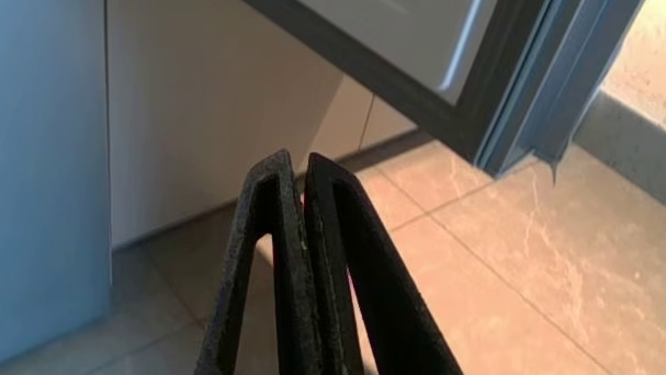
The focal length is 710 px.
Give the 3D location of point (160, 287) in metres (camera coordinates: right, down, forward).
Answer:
(-0.333, 0.191, 1.315)

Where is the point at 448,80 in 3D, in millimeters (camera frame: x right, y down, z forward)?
(64, -62, 422)

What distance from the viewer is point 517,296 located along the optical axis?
153.3 centimetres

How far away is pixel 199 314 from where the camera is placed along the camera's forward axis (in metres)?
1.263

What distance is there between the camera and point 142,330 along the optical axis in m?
1.237

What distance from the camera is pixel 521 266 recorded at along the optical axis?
160.5 centimetres

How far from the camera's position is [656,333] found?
153.7cm

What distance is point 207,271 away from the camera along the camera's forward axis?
1.348m

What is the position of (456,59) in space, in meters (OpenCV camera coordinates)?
(0.067, -0.072, 0.413)

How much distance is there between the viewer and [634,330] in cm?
153.5

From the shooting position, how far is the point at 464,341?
1.410 meters

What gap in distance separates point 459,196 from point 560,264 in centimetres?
27.1

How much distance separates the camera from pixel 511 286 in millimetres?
1552
